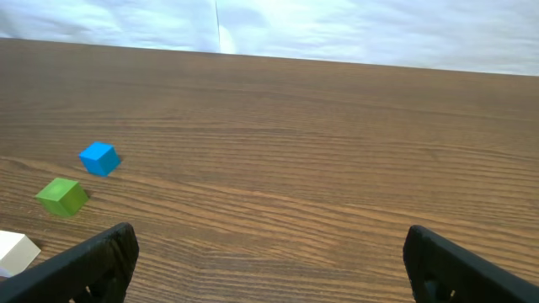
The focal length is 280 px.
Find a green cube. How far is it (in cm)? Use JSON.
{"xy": [62, 197], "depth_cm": 26.0}
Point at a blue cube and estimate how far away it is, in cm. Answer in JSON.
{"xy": [99, 159], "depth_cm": 30.3}
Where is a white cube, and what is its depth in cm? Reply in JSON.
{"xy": [19, 251], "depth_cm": 22.4}
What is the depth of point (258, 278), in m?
0.228
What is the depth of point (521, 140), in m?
0.368
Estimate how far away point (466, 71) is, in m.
0.529
